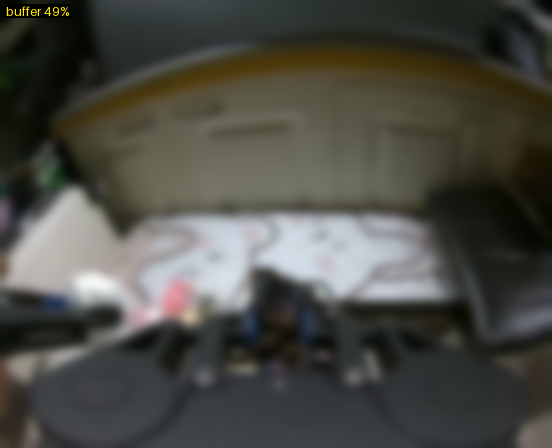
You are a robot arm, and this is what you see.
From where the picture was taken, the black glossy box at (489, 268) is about 12.0 inches away.
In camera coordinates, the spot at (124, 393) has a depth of 1.7 inches.
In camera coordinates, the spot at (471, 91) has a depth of 12.6 inches.
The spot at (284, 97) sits 16.5 inches from the camera.
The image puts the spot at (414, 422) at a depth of 1.4 inches.
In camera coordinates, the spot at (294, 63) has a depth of 13.8 inches.
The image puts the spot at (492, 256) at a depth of 12.5 inches.
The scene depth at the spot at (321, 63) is 13.6 inches.
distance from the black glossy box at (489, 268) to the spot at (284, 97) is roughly 18.0 inches
